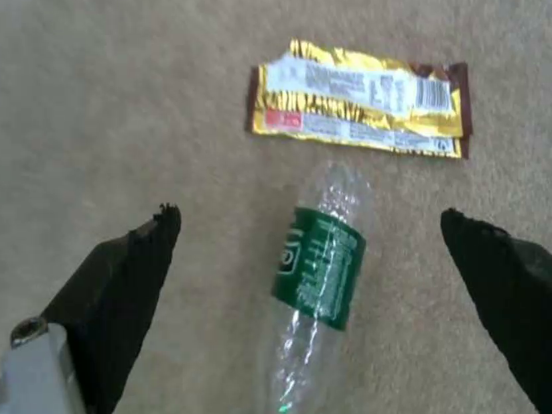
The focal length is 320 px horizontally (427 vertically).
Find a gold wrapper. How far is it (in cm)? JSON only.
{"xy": [359, 107], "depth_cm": 32.1}
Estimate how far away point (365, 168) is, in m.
0.315
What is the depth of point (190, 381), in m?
0.270
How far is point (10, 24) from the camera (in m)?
0.313
